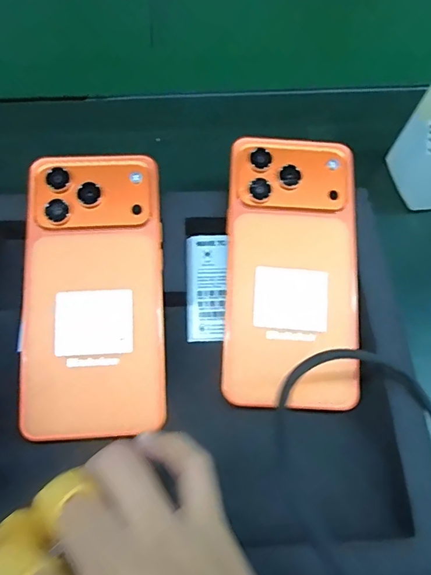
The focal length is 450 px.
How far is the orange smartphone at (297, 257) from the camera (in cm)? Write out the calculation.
Edges: (301, 140), (290, 408)
Actual size parallel to the image plane ≈ 15.7 cm
Size in the image = √((301 - 290)² + (408 - 140)²) = 268 px
Depth = focal length × actual size / size in the image = 450 × 15.7 / 268 = 26.4 cm
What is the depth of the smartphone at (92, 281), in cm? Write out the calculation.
Edges: (92, 155), (92, 439)
Actual size parallel to the image plane ≈ 15.9 cm
Size in the image = 439 - 155 = 284 px
Depth = focal length × actual size / size in the image = 450 × 15.9 / 284 = 25.2 cm
